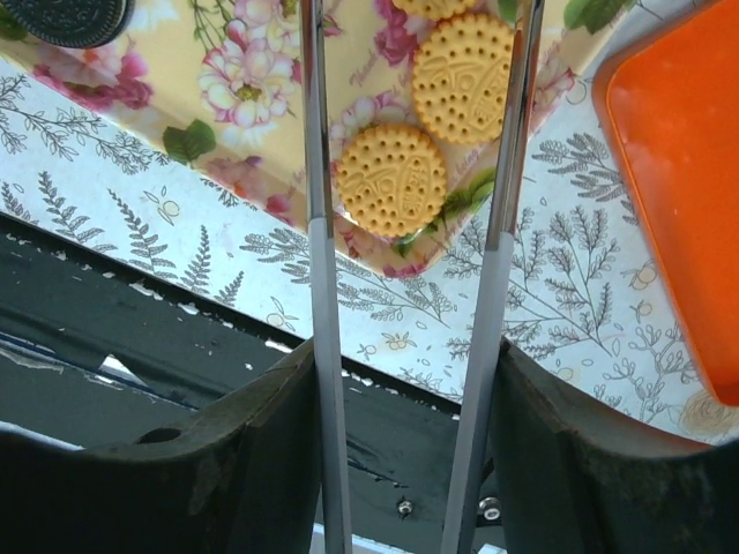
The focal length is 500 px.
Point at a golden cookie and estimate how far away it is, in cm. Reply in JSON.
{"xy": [390, 178], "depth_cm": 21.2}
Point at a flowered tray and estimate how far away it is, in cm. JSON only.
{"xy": [193, 80], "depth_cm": 20.3}
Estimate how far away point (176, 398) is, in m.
0.278
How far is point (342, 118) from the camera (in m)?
0.210
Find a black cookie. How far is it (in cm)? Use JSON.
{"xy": [88, 29], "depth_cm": 18.3}
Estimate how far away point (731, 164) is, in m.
0.225
